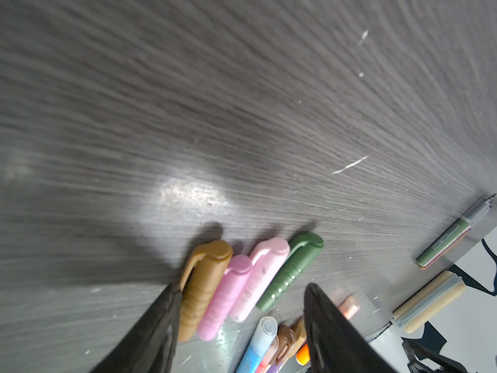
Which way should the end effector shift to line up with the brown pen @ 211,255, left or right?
left
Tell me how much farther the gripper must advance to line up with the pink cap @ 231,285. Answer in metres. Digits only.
0.009
